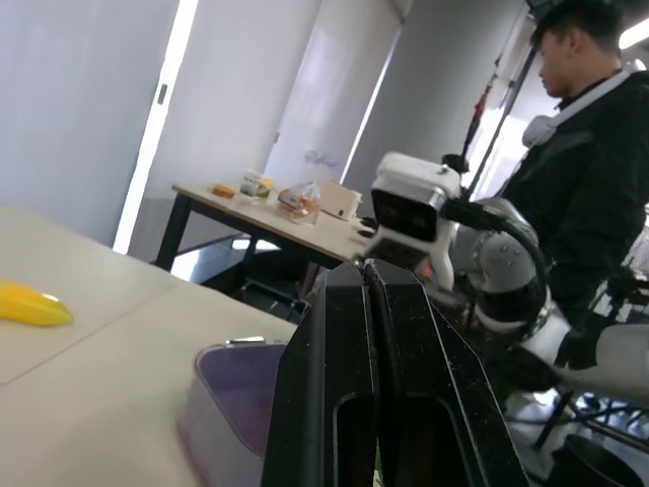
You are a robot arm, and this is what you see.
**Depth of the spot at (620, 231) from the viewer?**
roughly 83.5 cm

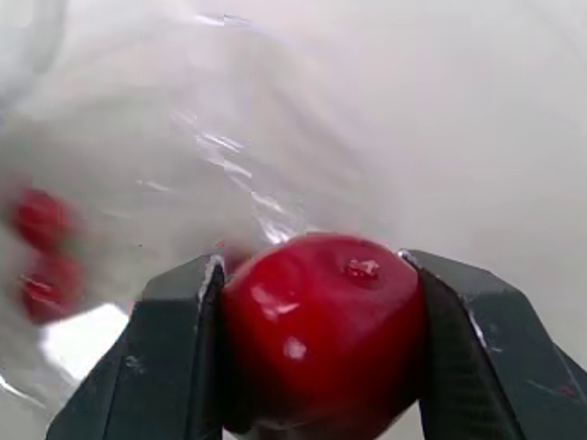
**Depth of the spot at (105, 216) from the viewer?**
roughly 31.1 cm

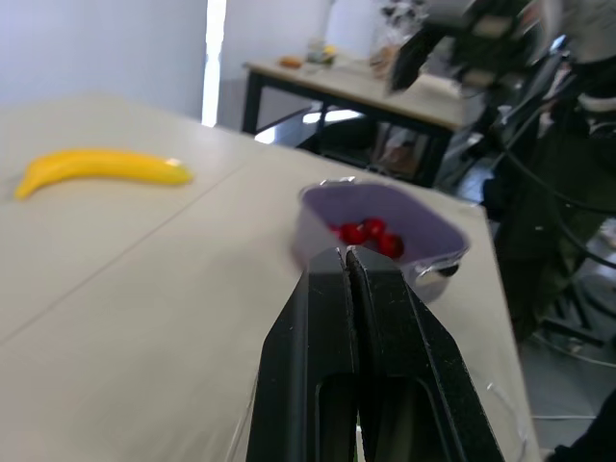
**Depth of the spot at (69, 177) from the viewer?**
roughly 44.2 cm

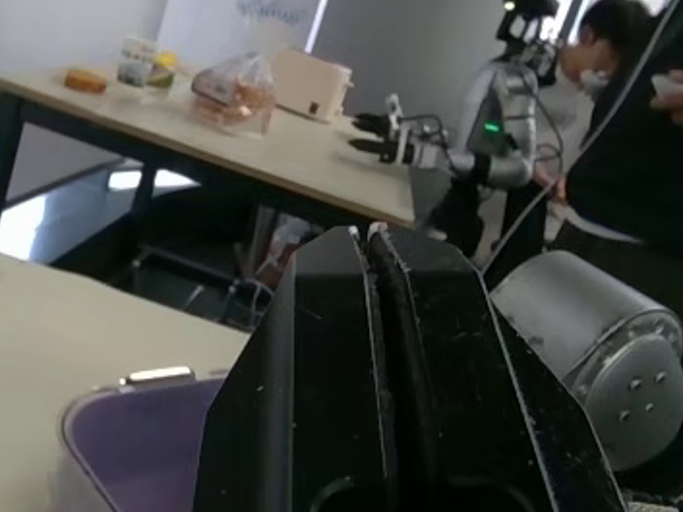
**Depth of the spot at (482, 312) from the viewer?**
roughly 7.3 cm

